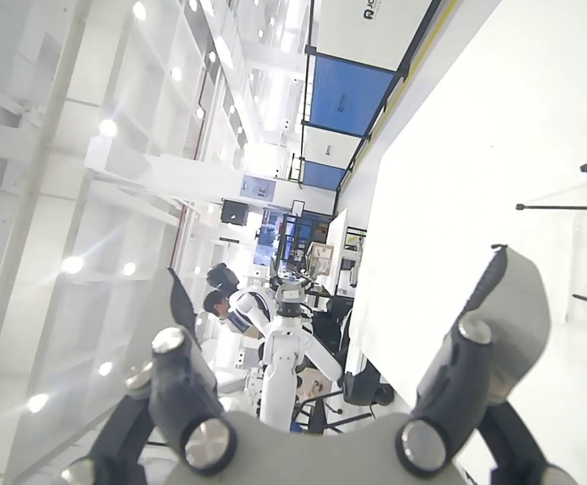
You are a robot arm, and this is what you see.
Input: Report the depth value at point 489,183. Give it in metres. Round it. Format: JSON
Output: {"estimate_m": 0.3}
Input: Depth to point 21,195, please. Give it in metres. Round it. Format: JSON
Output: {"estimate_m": 3.4}
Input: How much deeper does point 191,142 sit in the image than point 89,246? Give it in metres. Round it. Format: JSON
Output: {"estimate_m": 1.3}
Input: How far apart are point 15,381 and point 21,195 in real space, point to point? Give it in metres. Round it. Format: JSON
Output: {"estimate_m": 2.1}
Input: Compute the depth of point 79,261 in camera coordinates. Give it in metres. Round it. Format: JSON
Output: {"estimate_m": 3.9}
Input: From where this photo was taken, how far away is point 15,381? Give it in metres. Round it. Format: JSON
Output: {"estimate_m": 3.5}
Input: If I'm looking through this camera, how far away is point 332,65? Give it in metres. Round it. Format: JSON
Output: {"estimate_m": 3.1}
